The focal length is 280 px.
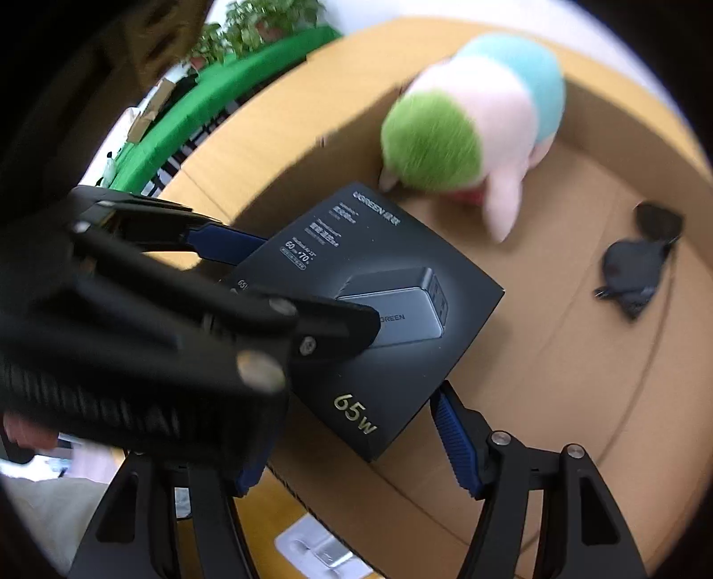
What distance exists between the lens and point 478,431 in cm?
8.5

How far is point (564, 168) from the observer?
0.668 feet

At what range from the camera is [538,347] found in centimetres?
17.3

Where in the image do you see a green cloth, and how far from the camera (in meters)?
(214, 98), 0.601 meters

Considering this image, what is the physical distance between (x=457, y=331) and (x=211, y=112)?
97.1 centimetres

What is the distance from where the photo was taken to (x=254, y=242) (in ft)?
0.474

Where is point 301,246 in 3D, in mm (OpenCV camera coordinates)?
(-28, -30, 137)

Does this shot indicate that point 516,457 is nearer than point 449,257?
Yes

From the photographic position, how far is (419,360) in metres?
0.113

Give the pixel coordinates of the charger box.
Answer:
(416, 300)

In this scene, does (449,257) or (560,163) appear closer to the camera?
(449,257)

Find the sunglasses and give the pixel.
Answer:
[637,263]

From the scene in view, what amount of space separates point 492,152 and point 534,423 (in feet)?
0.630

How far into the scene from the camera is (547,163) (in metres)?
0.212

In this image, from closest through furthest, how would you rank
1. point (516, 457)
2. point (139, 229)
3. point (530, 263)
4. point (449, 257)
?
point (516, 457), point (139, 229), point (449, 257), point (530, 263)

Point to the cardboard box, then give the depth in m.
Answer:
[557,356], 0.165 m

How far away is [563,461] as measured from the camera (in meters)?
0.063

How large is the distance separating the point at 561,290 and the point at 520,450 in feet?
0.550

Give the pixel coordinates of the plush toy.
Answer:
(473, 120)

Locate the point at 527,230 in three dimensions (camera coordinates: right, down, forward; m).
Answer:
(0.154, -0.065, 0.202)

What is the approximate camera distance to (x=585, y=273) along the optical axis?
0.173m

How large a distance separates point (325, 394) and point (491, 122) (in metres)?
0.178
